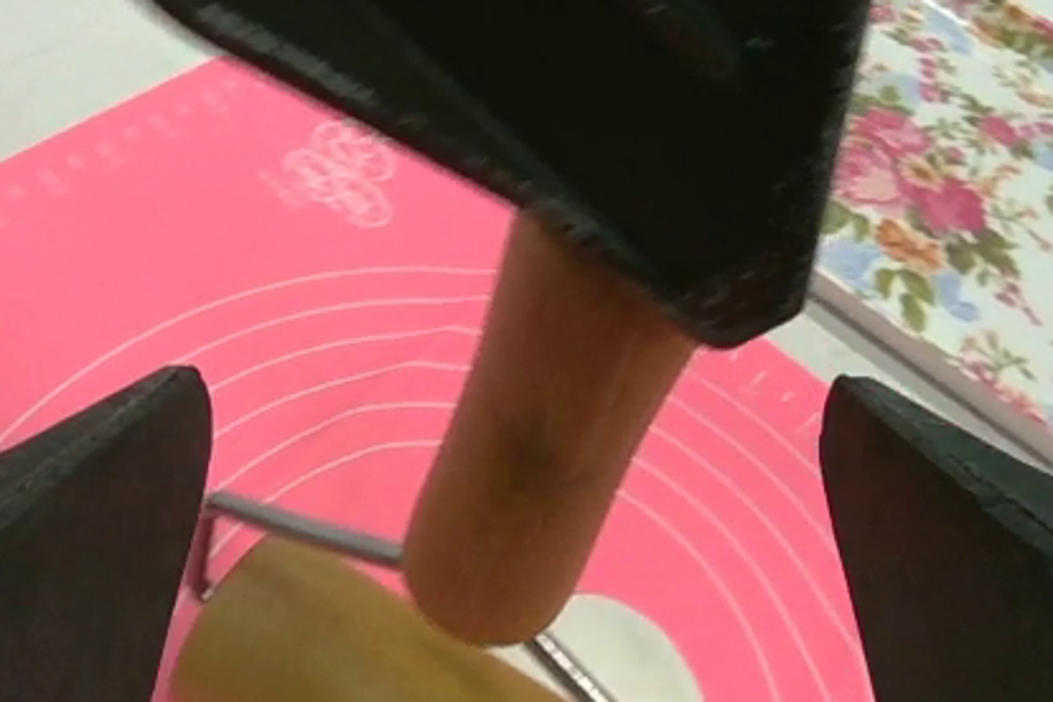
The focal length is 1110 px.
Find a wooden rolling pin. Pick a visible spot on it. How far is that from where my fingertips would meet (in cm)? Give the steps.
Where the fingertips would meet: at (513, 393), depth ≈ 14.9 cm
Wooden rolling pin: at (586, 349), depth ≈ 12.8 cm
Ahead = object depth - fingertip depth = 12.8 - 14.9 = -2.1 cm
Right of the fingertips ≈ 0.9 cm
Down from the fingertips ≈ -0.8 cm
Distance = √(ahead² + right² + down²) = √((-2.1)² + 0.9² + (-0.8)²) = 2.4 cm
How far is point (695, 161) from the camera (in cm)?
9.9
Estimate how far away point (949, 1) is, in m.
0.485
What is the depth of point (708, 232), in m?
0.105
